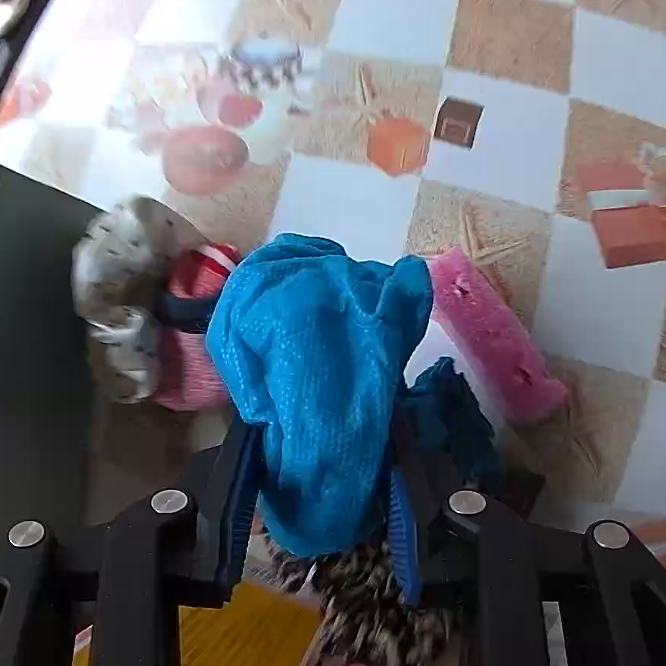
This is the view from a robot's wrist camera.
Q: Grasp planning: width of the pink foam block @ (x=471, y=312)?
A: 0.9 inches
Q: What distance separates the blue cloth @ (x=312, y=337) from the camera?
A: 3.6 inches
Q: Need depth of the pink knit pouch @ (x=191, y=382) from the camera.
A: 7.8 inches
